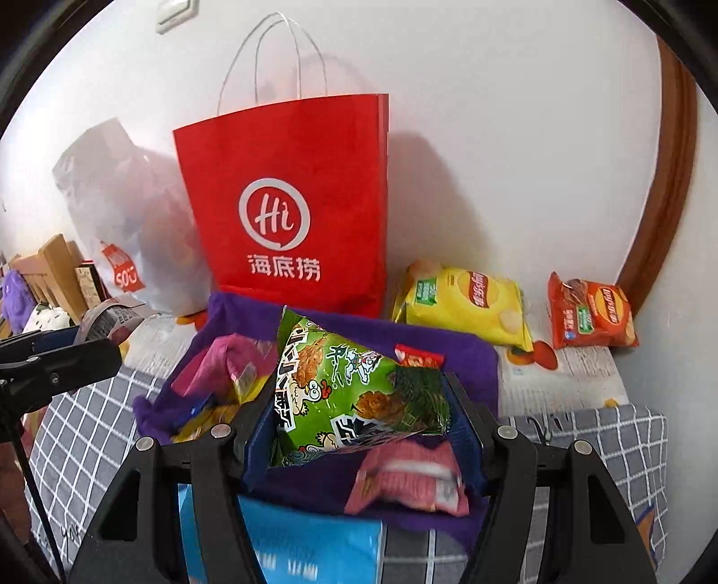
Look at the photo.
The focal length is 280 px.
<question>Please identify which of the spot at x=524, y=281 and the spot at x=308, y=148 is nearest the camera.</question>
<answer>It looks like the spot at x=308, y=148 is nearer.</answer>
<question>Please identify which of the spot at x=334, y=147 and the spot at x=377, y=103 is nearest the camera.</question>
<answer>It looks like the spot at x=377, y=103 is nearer.</answer>
<question>Please identify which of the spot at x=269, y=486 and the spot at x=257, y=98 is nearest the camera.</question>
<answer>It looks like the spot at x=269, y=486 is nearer.</answer>
<question>Looking at this photo, what's the depth of the spot at x=271, y=284? Report lengths in metres.</question>
<answer>Its depth is about 0.330m.</answer>
<question>distance the spot at x=308, y=148 and the spot at x=269, y=486
Report lengths in metres.</question>
<answer>It comes to 0.285m.</answer>
<question>How far would I have to move to get from the spot at x=524, y=281 to the spot at x=377, y=103 in a straight line? Report lengths in metres.</question>
<answer>It comes to 0.361m.</answer>
